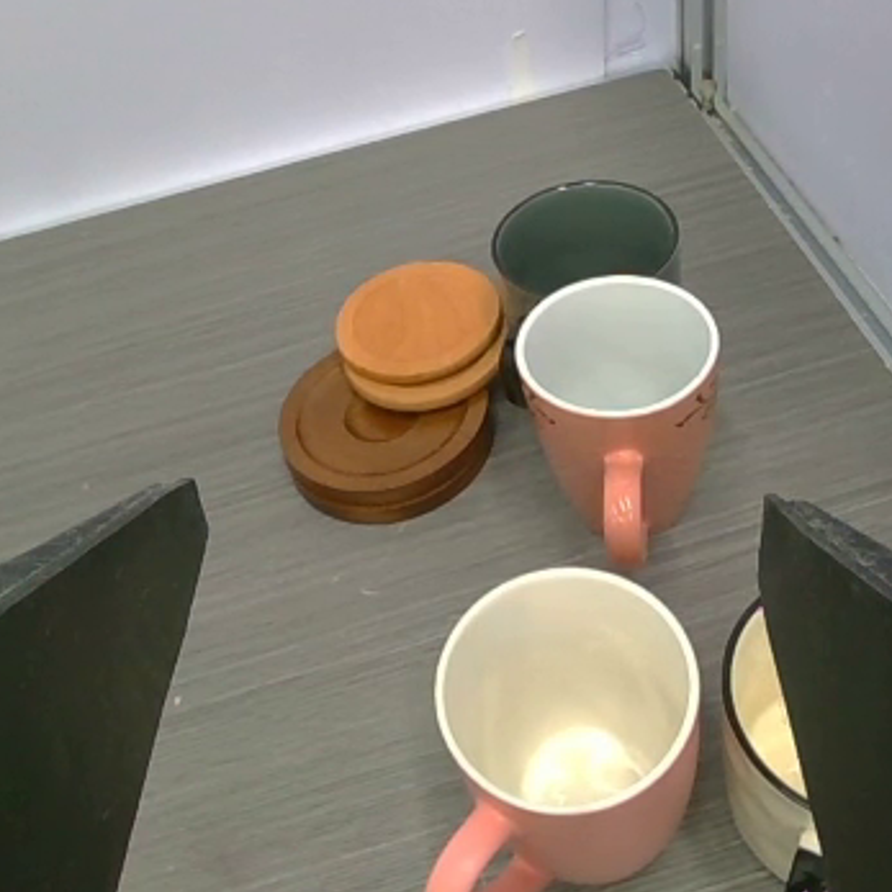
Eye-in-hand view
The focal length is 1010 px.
With an aperture of 40 mm, is the gripper wide enough for the pink mug at [566, 674]?
=> No.
Where is the dark green mug at [587, 230] vertically in the frame compared to the beige mug at [772, 811], up or down?
=> Up.
With the pink mug at [566, 674] as the goal, is the required motion of the beige mug at [772, 811] to the left or to the right in the image?
=> Left.
Does the dark green mug at [587, 230] appear to the left or to the right of the beige mug at [772, 811] in the frame?
=> Left.
With respect to the pink mug at [566, 674], does the dark green mug at [587, 230] appear down or up in the frame?
=> Up.
Depth relative to the camera, the beige mug at [772, 811] vs the dark green mug at [587, 230]: closer or farther?
=> Closer.
